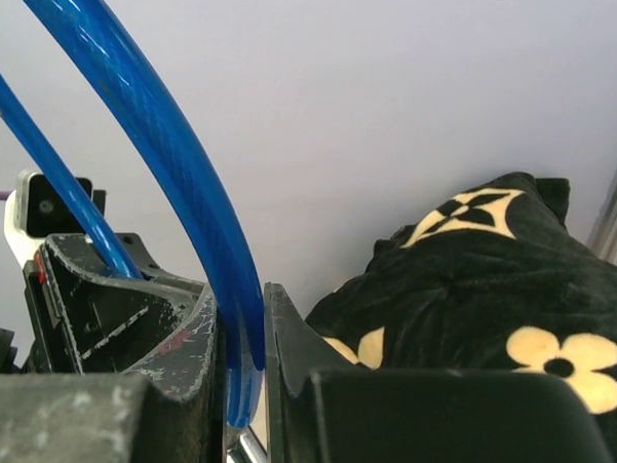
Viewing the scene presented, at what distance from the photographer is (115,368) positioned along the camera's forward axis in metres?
0.210

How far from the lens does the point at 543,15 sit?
1.822 ft

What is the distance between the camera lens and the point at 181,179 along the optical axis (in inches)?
3.65

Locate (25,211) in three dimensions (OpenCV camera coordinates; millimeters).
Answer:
(-175, -12, 258)

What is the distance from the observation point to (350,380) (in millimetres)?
38

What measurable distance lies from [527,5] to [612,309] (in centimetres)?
35.7

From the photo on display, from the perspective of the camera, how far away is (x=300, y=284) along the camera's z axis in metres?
0.706

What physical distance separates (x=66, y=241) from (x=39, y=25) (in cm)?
32.6

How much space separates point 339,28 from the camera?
1.674ft

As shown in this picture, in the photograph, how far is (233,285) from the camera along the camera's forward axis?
0.109 meters

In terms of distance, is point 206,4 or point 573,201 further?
point 573,201

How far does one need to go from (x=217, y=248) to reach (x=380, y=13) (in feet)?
1.608

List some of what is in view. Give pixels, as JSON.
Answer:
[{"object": "cable", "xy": [169, 155]}]

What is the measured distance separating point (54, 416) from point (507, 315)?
53.3 cm

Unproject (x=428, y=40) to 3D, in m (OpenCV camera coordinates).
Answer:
(0.141, -0.227, 0.540)

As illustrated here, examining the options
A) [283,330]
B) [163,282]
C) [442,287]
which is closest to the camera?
[283,330]

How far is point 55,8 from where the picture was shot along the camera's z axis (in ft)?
0.250

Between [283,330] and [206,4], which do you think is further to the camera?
[206,4]
